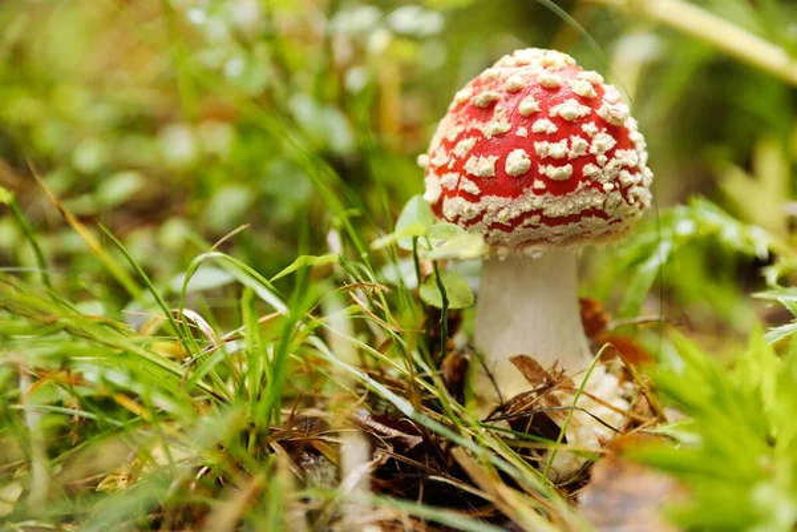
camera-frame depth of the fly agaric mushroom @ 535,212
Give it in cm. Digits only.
24.7
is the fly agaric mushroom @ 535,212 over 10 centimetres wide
No
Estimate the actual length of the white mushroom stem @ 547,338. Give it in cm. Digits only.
6.2
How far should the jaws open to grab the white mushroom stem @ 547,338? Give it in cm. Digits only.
3.4
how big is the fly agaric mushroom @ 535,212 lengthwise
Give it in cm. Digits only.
11.0
